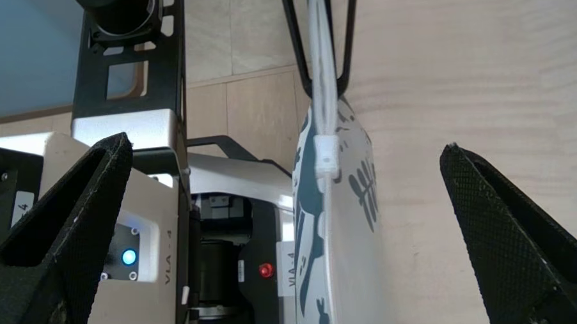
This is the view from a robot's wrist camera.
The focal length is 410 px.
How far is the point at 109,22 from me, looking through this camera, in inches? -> 21.4
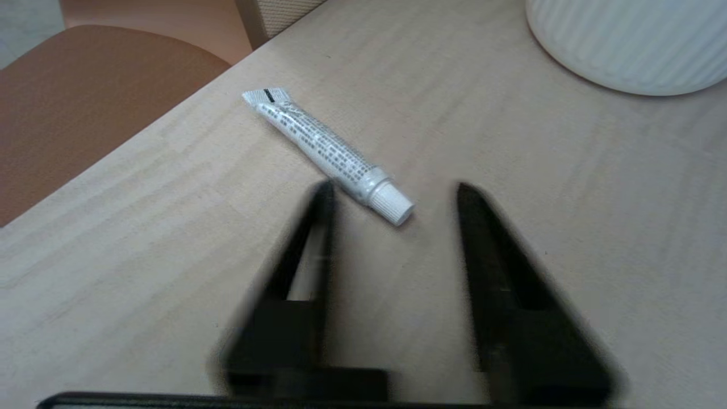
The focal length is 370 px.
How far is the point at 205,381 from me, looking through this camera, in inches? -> 4.7
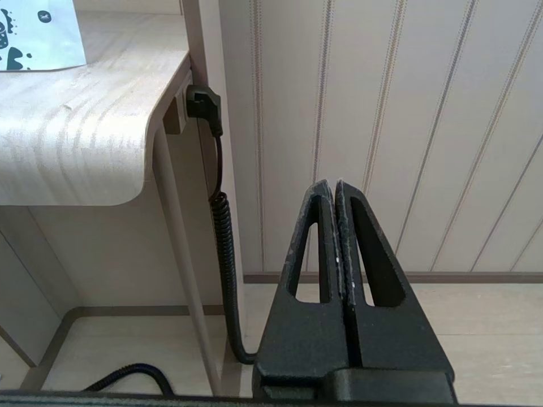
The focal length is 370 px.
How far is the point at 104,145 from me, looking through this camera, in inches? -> 11.5
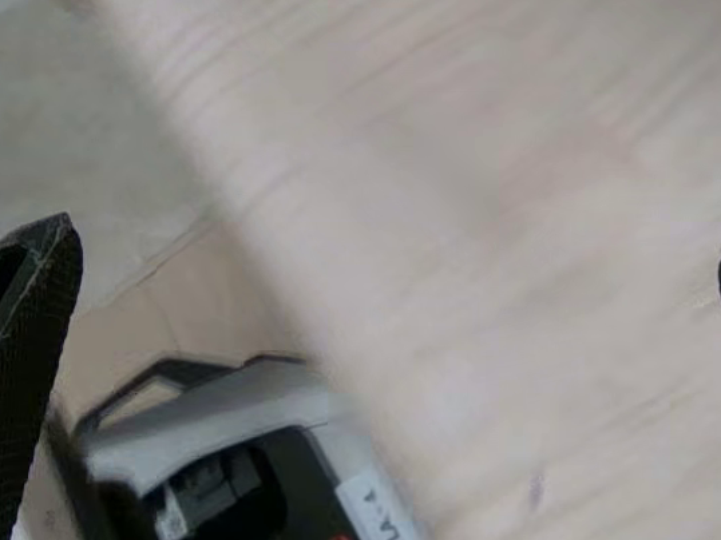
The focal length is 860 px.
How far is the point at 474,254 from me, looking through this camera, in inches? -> 11.3
